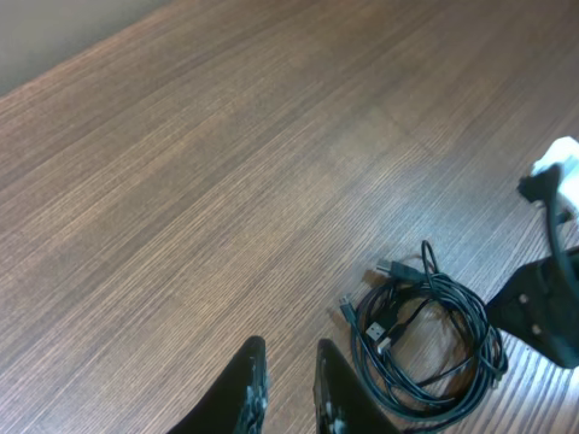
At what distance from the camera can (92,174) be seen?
1.258 ft

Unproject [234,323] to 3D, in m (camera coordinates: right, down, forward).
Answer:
(-0.048, 0.093, 0.341)

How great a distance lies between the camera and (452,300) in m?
0.363

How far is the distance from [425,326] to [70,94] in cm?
43.3

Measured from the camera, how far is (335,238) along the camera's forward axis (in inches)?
15.21

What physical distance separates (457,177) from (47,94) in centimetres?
45.4

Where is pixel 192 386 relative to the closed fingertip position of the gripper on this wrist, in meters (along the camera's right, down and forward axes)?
(-0.079, 0.103, 0.221)

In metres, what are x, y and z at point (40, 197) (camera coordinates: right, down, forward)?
(-0.234, -0.019, 0.367)

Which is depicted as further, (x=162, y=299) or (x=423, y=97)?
(x=423, y=97)

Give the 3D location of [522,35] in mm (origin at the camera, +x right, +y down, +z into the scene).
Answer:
(339, -263, 557)

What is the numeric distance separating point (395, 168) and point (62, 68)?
0.384 metres

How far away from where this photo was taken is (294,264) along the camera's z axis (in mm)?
370

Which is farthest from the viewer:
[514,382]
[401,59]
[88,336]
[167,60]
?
[401,59]

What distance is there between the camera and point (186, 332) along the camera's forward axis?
0.333 meters

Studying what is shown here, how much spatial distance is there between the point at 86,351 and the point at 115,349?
0.022 meters

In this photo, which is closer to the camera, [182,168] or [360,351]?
[360,351]

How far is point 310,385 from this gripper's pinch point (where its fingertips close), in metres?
0.256

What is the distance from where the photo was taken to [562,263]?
0.223 meters

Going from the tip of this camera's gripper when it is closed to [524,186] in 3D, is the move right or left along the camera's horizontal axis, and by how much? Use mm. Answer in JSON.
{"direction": "right", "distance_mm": 159}

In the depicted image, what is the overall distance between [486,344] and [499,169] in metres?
0.210

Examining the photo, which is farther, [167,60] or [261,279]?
[167,60]

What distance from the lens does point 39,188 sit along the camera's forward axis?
37.1 cm

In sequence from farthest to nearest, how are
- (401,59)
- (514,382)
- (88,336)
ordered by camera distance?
(401,59) → (514,382) → (88,336)

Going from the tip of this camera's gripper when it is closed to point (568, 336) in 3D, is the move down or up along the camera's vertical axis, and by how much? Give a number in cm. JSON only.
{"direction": "down", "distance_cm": 3.7}

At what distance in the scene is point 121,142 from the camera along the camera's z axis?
0.402 meters

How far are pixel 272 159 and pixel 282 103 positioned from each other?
79 mm

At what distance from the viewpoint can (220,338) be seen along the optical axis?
334 millimetres
